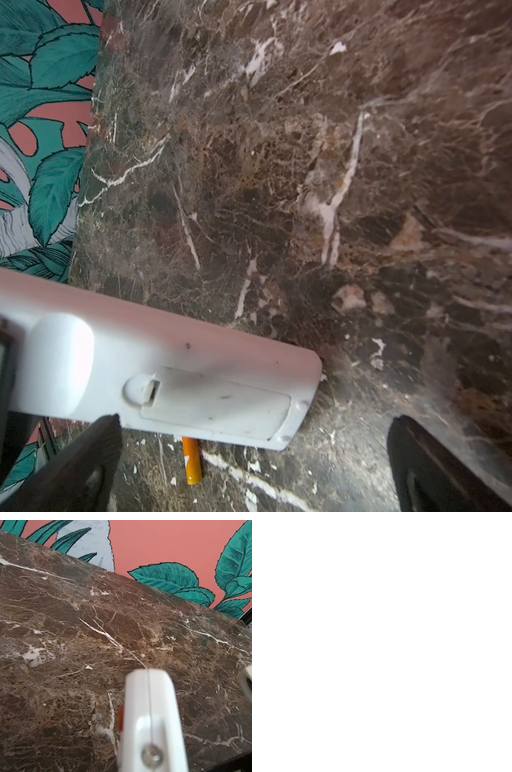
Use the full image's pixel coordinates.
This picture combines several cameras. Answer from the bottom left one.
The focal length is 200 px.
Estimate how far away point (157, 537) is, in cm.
47.2
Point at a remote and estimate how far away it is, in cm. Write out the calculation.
Pixel: (154, 753)
Edge pixels: (117, 760), (185, 751)
Size in the image = √((185 - 117)² + (760 - 751)²) = 69 px
Actual size ≈ 2.3 cm
Depth = focal length · actual size / size in the image = 200 · 2.3 / 69 = 6.7 cm
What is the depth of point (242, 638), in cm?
64.3
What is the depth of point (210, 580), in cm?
62.6
